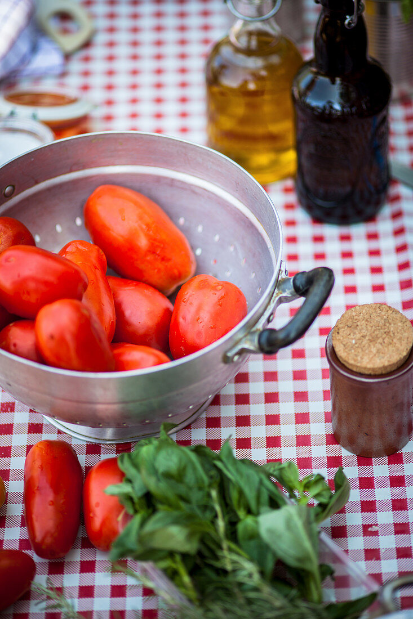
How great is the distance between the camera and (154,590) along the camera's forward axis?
1.74 ft

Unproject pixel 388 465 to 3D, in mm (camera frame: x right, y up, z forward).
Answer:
(201, -172, 722)

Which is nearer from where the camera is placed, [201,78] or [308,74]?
[308,74]

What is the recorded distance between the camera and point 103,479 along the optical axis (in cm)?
62

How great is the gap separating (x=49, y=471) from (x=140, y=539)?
16 centimetres

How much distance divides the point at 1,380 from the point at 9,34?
82cm

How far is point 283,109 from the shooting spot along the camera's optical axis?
1.01 meters

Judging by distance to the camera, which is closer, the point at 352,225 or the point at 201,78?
the point at 352,225

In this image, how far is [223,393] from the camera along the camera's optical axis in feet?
2.65

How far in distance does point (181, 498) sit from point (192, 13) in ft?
3.69

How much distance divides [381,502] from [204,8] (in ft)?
3.60

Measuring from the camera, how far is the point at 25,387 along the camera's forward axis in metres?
0.61

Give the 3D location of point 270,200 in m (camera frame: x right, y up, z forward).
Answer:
(0.07, 0.12, 0.70)

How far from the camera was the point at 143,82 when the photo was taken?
125 centimetres

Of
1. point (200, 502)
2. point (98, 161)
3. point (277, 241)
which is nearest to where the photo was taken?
point (200, 502)

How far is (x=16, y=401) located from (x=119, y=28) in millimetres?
877

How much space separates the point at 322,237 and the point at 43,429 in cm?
49

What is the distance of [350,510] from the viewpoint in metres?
0.69

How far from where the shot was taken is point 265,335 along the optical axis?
0.60 metres

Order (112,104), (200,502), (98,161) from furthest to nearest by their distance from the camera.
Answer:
1. (112,104)
2. (98,161)
3. (200,502)

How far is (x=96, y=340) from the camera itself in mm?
593

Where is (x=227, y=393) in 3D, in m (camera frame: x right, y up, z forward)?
(0.03, -0.10, 0.81)

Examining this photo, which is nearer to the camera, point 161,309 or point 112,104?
point 161,309
